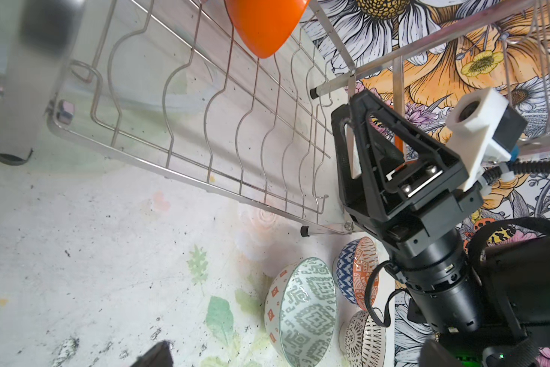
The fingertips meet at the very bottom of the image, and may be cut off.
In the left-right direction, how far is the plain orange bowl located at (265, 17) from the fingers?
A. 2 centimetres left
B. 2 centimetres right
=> A
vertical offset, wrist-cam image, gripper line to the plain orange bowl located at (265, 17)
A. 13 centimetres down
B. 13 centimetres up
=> B
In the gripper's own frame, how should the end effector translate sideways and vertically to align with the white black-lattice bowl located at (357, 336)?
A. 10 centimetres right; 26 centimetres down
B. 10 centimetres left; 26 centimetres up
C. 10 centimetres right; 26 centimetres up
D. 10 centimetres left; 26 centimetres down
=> A
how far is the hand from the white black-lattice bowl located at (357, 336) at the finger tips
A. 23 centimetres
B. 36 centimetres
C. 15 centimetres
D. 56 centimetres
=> B
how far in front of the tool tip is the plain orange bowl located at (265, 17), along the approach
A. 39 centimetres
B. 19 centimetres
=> B
